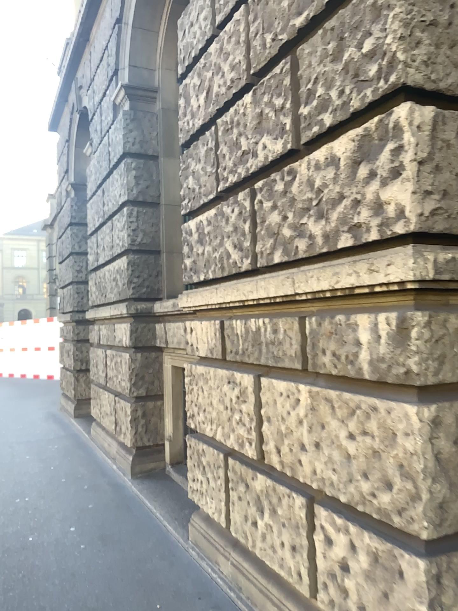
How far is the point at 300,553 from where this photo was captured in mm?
2346

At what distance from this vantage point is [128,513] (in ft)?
13.8

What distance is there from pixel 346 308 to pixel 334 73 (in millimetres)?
954

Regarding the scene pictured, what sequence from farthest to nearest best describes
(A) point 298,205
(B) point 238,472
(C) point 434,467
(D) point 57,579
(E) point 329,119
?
(D) point 57,579
(B) point 238,472
(A) point 298,205
(E) point 329,119
(C) point 434,467

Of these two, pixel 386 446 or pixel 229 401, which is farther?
pixel 229 401

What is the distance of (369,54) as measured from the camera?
1.89 m

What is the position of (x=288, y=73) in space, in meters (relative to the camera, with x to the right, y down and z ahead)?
(0.29, -1.06, 2.41)

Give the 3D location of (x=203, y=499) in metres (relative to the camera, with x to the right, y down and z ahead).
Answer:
(-0.17, 1.36, 3.46)

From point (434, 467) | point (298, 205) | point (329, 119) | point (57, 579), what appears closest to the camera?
point (434, 467)

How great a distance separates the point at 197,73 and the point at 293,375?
2195 mm

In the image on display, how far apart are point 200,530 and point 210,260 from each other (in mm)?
1871

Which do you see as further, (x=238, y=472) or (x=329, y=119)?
(x=238, y=472)

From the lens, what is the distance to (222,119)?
3109 millimetres

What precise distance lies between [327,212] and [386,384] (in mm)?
740

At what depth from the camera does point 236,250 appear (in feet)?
9.61

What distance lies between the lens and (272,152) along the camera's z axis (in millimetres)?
2568

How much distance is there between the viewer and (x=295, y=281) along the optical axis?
2336mm

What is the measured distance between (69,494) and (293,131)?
156 inches

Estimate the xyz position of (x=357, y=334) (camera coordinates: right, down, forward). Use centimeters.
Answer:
(50, 14, 197)

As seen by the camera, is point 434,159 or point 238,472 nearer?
point 434,159

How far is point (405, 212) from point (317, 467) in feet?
3.77

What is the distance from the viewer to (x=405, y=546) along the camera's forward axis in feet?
5.83

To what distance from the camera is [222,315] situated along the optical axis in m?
3.15
